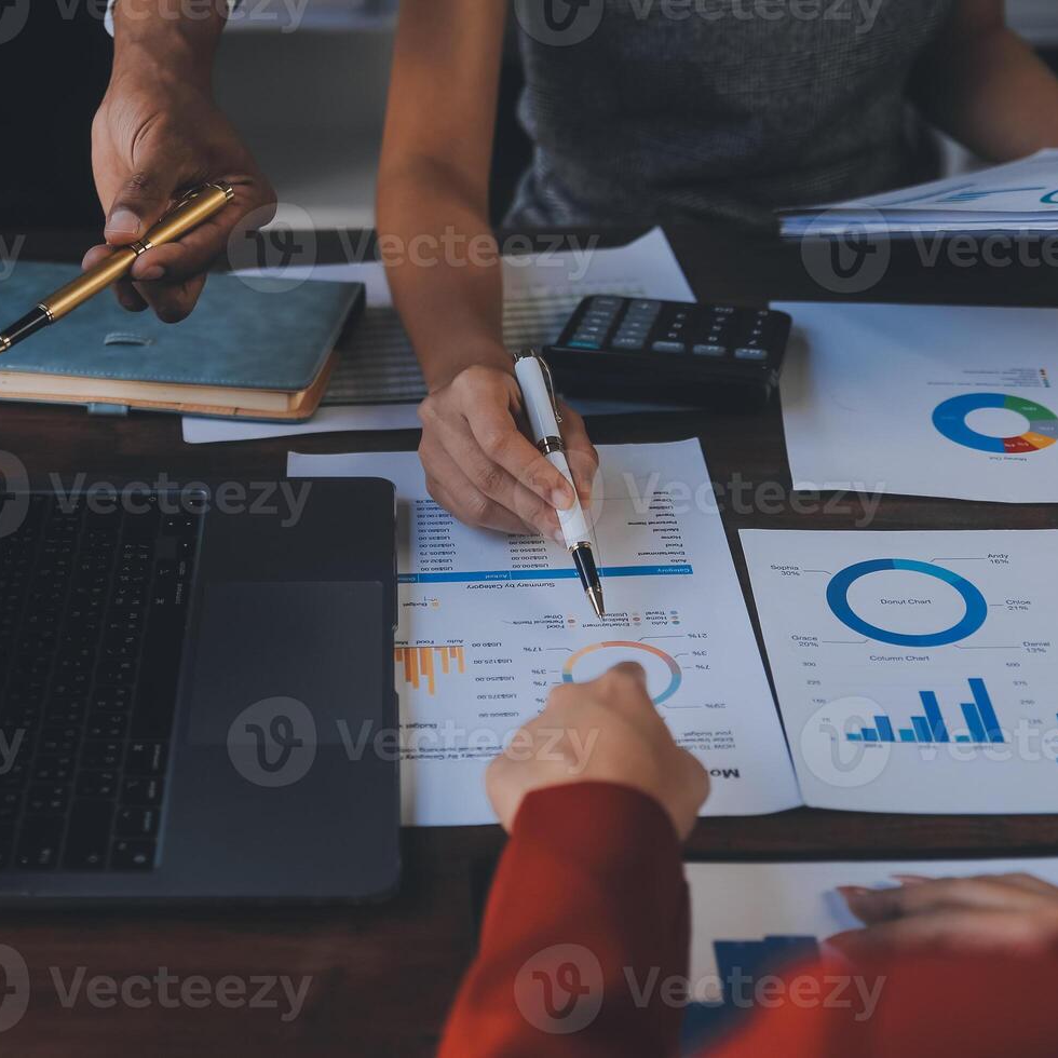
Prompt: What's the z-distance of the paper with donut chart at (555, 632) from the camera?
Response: about 75.9cm

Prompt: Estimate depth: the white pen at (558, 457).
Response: about 80.4cm

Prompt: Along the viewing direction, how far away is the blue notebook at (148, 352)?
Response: about 92.5cm

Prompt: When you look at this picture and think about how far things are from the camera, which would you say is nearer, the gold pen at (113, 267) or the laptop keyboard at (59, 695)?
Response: the laptop keyboard

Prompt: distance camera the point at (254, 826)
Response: about 66.3cm

